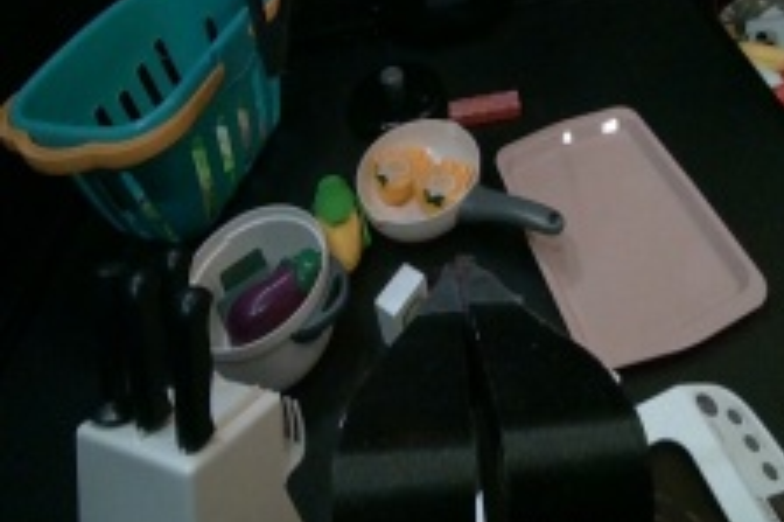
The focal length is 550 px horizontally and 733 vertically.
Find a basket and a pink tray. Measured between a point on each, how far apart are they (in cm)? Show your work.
Basket: at (159, 68), depth ≈ 59.0 cm
Pink tray: at (642, 268), depth ≈ 41.3 cm
Gap across the image ≈ 48.3 cm
Depth gap = 59.0 - 41.3 = 17.7 cm
Total distance = √(gap across the image² + depth gap²) = √(48.3² + 17.7²) = 51.4 cm
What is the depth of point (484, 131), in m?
0.547
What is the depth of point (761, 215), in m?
0.426
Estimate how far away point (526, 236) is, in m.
0.446
